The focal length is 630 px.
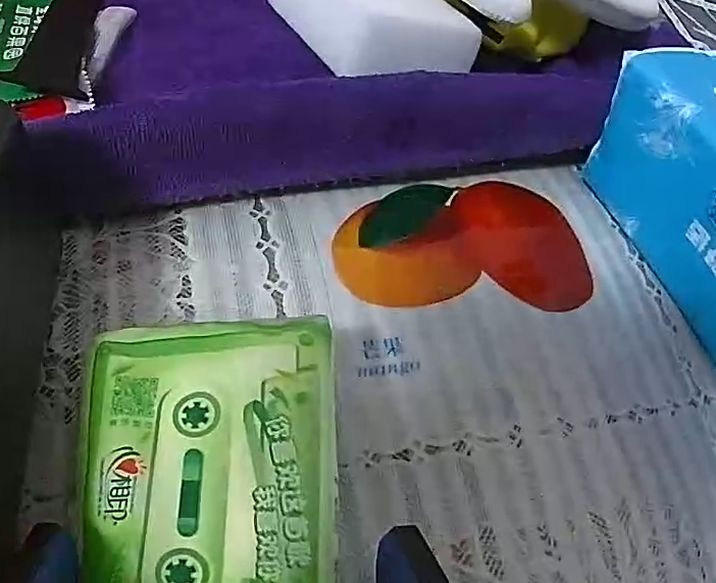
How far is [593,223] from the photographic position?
20.7 centimetres

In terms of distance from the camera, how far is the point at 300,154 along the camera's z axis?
0.178m

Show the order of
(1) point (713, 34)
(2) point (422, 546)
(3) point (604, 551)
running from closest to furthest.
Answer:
(2) point (422, 546) → (3) point (604, 551) → (1) point (713, 34)

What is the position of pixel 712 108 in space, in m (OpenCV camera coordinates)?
(0.107, -0.056, 0.160)

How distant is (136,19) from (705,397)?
0.261m

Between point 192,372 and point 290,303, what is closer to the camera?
point 192,372

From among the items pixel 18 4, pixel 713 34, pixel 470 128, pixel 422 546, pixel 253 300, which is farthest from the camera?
pixel 713 34

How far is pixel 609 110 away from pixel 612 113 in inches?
0.41

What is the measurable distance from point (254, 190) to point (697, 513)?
0.157m

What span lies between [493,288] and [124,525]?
0.122 m

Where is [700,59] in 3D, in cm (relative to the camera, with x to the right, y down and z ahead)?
(11.6, -7.9, 17.7)

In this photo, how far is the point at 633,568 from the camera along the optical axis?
0.136 metres

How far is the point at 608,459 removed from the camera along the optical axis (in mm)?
154

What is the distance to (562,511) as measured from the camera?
0.143 m

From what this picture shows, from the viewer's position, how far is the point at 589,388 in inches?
6.56

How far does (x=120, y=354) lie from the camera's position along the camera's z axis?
4.83 inches

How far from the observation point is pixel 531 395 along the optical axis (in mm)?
162

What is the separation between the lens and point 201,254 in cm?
17.4

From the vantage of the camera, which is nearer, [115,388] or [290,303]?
[115,388]

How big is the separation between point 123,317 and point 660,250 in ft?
0.545

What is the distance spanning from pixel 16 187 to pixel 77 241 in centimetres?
4.8

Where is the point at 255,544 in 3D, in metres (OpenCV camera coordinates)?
(-0.017, 0.045, 0.103)

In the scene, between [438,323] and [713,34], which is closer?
[438,323]
